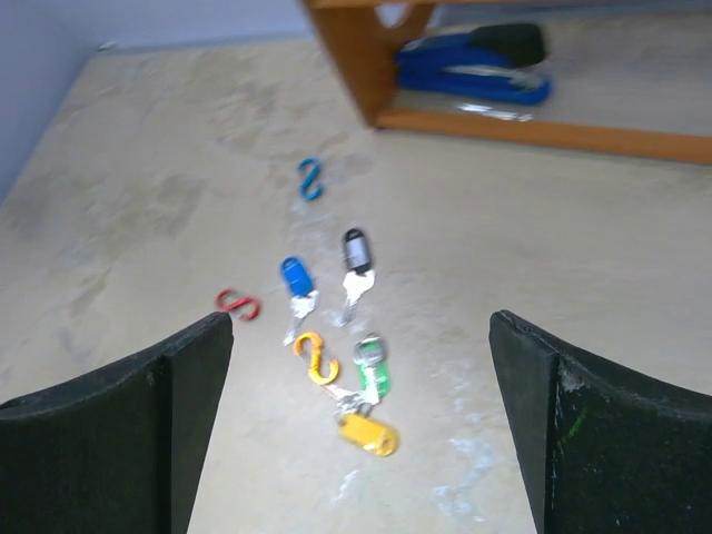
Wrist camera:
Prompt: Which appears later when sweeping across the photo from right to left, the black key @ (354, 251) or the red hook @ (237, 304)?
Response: the red hook

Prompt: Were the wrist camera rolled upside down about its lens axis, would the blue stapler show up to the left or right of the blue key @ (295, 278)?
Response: left

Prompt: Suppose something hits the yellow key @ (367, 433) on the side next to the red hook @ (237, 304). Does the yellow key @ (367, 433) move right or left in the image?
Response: right

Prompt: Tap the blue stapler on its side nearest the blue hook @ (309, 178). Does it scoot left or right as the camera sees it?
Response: right

